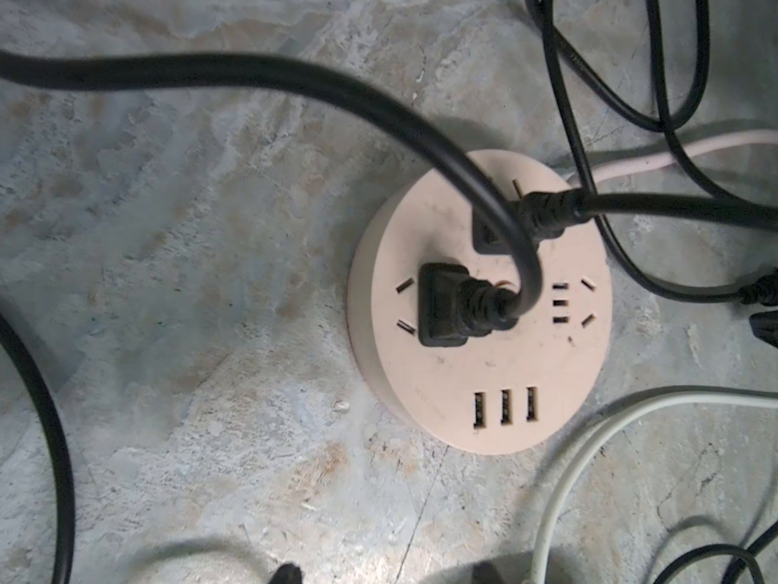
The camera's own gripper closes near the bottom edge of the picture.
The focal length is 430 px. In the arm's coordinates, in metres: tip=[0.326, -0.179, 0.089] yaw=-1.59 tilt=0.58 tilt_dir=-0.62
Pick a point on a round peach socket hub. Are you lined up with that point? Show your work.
Round peach socket hub: pixel (494, 393)
Going straight down, the gripper lands at: (314, 469)
Error right in the image ≈ 0.062 m
Error up in the image ≈ 0.028 m
Image right, in the arm's axes = (cos(yaw), sin(yaw)) = (cos(-1.59), sin(-1.59)) = (-0.019, -1.000)
Image up, in the arm's axes = (-sin(yaw), cos(yaw)) = (1.000, -0.019)
Move = error right · image right + error up · image up = 0.062 · (-0.019, -1.000) + 0.028 · (1.000, -0.019) = (0.027, -0.063) m
Target = tip + move = (0.326, -0.179) + (0.027, -0.063) = (0.353, -0.242) m
Length of the move = √(0.027² + (-0.063)²) = 0.069 m
Lined up (within 0.02 m)? 0.069 ≥ 0.02, so no
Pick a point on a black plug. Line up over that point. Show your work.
Black plug: pixel (447, 291)
Going straight down, the gripper lands at: (314, 469)
Error right in the image ≈ 0.035 m
Error up in the image ≈ 0.063 m
Image right, in the arm's axes = (cos(yaw), sin(yaw)) = (cos(-1.59), sin(-1.59)) = (-0.019, -1.000)
Image up, in the arm's axes = (-sin(yaw), cos(yaw)) = (1.000, -0.019)
Move = error right · image right + error up · image up = 0.035 · (-0.019, -1.000) + 0.063 · (1.000, -0.019) = (0.062, -0.036) m
Target = tip + move = (0.326, -0.179) + (0.062, -0.036) = (0.388, -0.215) m
Length of the move = √(0.062² + (-0.036)²) = 0.072 m
Lined up to begin with (within 0.02 m)? 0.072 ≥ 0.02, so no
